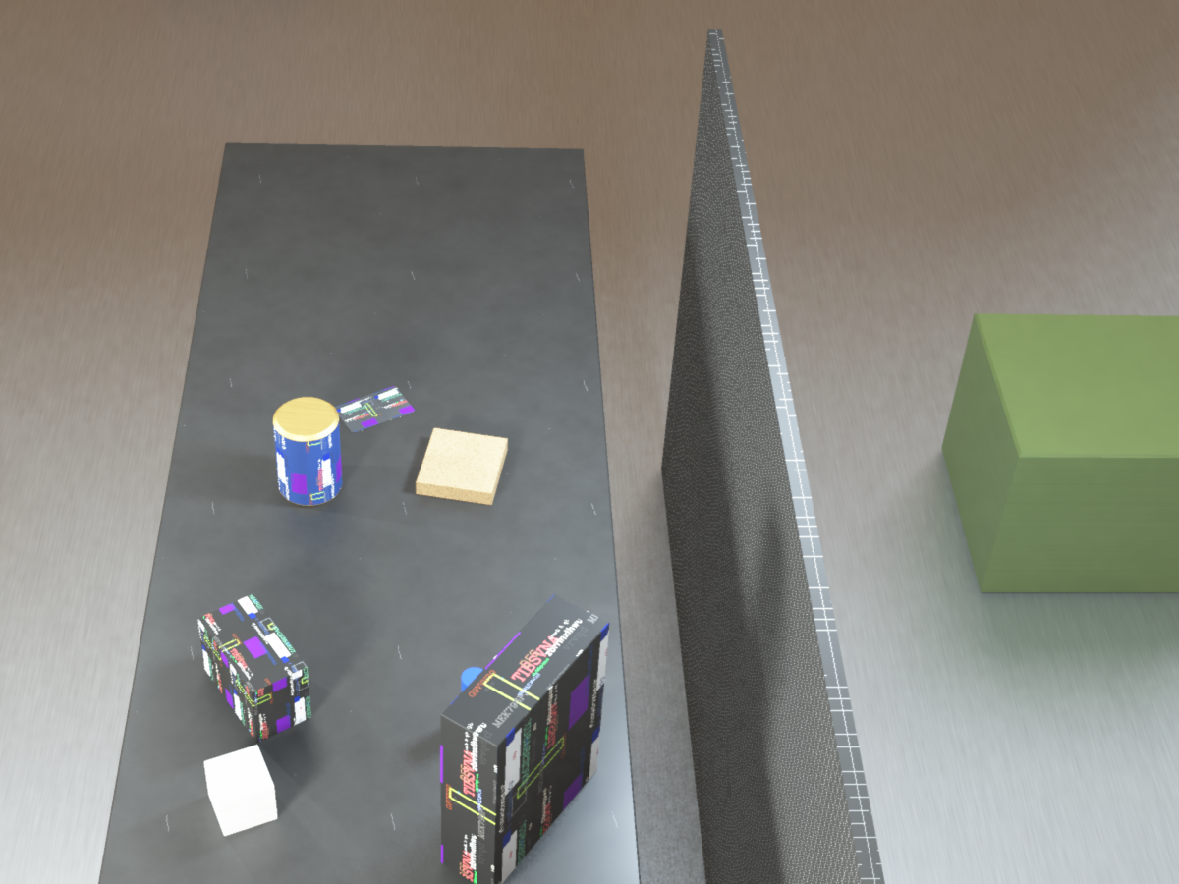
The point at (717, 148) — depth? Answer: 252 cm
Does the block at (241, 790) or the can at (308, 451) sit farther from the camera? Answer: the can
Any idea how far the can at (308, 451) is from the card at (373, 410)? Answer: 20 cm
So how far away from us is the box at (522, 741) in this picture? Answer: 169 cm
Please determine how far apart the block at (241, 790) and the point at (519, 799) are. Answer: 28 cm
